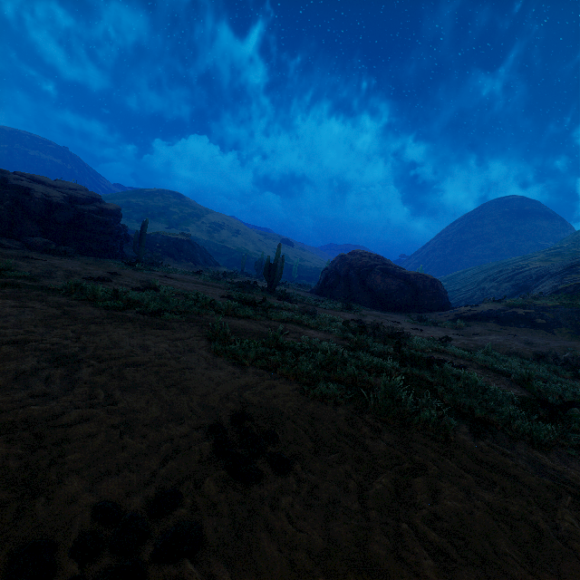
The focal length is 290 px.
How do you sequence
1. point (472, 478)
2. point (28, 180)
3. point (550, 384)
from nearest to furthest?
point (472, 478), point (550, 384), point (28, 180)

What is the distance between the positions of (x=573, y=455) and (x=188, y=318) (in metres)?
6.67

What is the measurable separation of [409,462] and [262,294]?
12.7 metres

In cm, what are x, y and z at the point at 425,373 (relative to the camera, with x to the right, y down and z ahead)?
(259, 160, 555)

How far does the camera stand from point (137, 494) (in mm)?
1701

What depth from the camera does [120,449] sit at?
204cm

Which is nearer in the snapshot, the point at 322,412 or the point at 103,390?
the point at 103,390

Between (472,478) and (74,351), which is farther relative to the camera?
(74,351)

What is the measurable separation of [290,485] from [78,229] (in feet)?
71.6

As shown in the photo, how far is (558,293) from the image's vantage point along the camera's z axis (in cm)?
2034

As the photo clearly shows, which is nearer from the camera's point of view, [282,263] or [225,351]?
[225,351]

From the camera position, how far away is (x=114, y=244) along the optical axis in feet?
69.1

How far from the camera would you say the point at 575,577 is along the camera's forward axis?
171cm

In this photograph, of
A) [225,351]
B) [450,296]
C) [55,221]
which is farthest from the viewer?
[450,296]

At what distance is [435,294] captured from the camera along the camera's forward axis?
69.2 feet

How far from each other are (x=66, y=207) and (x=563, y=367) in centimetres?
2518

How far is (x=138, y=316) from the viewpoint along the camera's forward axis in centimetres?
594

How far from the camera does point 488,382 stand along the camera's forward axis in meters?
6.10

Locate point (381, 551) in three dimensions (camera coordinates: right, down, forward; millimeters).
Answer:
(510, 1464, 1624)

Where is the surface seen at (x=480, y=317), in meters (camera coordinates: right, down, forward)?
(11.30, 1.64, 17.17)

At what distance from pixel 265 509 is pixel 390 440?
1614mm

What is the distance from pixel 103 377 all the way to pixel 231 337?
8.35 feet

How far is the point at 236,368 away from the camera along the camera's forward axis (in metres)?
4.11
